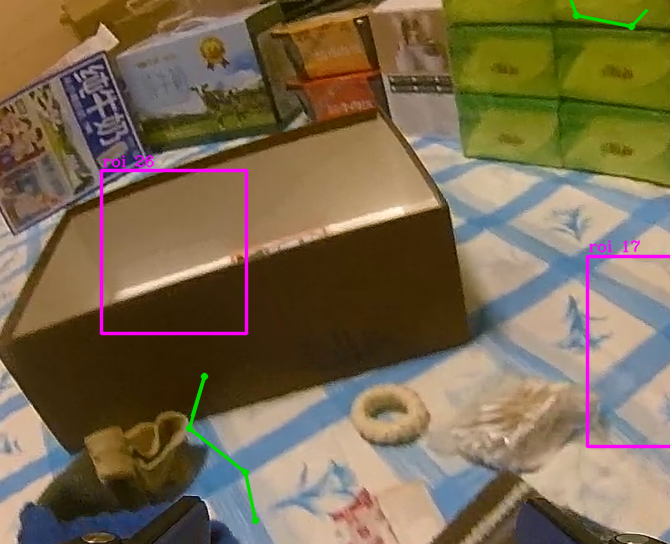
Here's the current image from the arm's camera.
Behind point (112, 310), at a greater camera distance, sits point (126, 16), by 100.6 cm.
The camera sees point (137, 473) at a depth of 36.9 cm.
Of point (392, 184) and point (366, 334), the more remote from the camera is point (392, 184).
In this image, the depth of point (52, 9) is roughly 149.7 cm.
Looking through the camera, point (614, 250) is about 49.9 cm away.
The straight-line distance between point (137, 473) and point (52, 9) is 157.3 cm.
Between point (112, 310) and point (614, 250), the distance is 40.4 cm.
